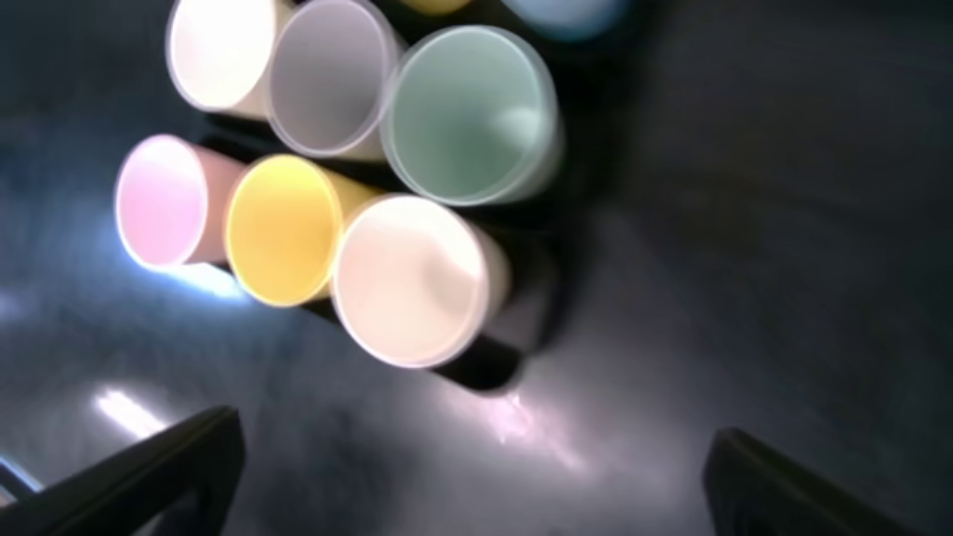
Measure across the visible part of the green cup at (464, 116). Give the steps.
True size ≈ 7.6 cm
Edges: (384, 116), (559, 116)
Apparent size = 559 - 384 = 175 px
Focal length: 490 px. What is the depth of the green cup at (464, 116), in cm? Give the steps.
Distance from the camera = focal length · true size / apparent size = 490 · 7.6 / 175 = 21.3 cm
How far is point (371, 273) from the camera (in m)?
0.229
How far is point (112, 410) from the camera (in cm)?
42.5
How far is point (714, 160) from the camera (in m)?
0.249
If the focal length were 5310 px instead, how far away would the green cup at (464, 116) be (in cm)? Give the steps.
Distance from the camera = focal length · true size / apparent size = 5310 · 7.6 / 175 = 230.6 cm
